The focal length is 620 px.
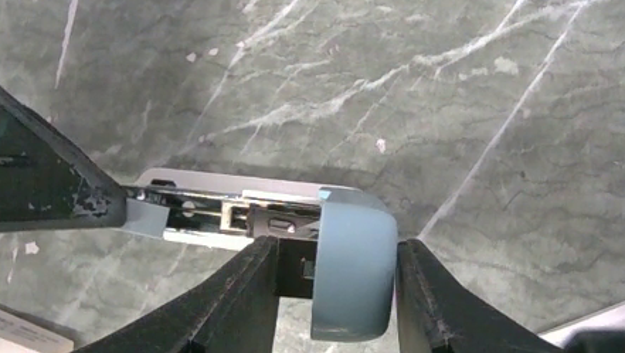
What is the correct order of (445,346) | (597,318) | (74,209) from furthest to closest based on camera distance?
(74,209) > (597,318) > (445,346)

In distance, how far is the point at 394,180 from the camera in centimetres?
23.3

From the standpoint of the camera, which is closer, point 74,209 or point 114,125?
point 74,209

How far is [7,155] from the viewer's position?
21.4 cm

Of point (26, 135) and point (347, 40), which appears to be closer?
point (26, 135)

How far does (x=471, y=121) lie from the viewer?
0.728 ft

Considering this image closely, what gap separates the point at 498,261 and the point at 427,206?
3.3 cm

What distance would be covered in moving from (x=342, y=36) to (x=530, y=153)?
3.38 inches

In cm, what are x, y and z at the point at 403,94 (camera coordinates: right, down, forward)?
(3.5, -3.1, 23.2)

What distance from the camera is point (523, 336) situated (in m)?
0.083

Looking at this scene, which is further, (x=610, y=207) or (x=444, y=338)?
(x=610, y=207)

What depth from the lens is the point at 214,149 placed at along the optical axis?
264mm

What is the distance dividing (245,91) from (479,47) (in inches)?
3.82

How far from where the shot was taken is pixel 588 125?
0.206 meters

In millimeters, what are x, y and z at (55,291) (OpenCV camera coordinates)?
(-119, 53, 295)

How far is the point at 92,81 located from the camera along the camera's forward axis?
290mm

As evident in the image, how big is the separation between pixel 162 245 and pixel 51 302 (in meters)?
0.067

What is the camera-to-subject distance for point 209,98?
265 millimetres

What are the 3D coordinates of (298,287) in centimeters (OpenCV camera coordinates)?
(-0.3, 2.7, 15.0)

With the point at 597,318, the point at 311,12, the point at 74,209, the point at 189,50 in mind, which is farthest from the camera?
the point at 189,50

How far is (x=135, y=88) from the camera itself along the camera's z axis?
28.0cm

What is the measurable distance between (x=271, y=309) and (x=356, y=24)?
0.453ft

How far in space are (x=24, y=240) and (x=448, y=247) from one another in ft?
0.665
